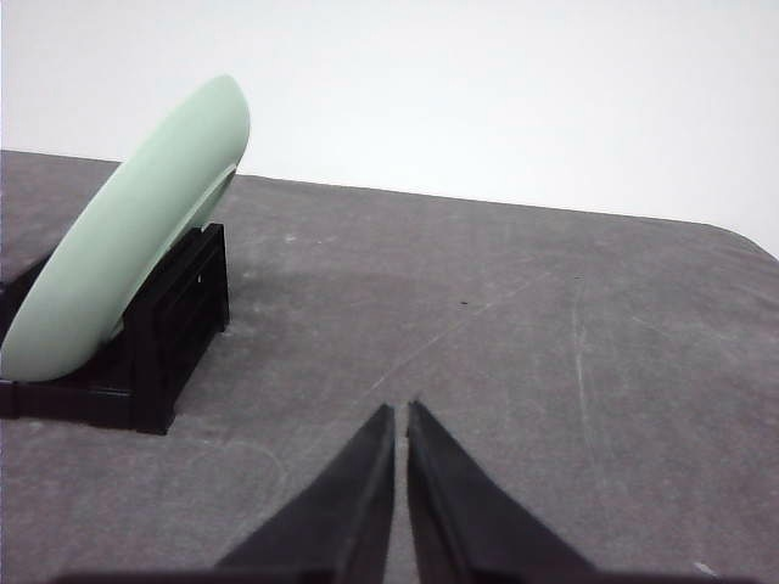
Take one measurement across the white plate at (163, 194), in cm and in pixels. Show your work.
Physical size ≈ 17.0 cm
Edges: (13, 378), (241, 93)
Size in pixels = √((241 − 13)² + (378 − 93)²) = 365 px
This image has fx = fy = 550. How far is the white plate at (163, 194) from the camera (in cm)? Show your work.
Distance = focal length × physical size / size in pixels = 550 × 17.0 / 365 = 25.6 cm
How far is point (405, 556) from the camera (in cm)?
24.8
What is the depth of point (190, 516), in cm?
25.6
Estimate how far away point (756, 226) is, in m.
0.723
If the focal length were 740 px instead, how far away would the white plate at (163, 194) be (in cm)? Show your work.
Distance = focal length × physical size / size in pixels = 740 × 17.0 / 365 = 34.5 cm
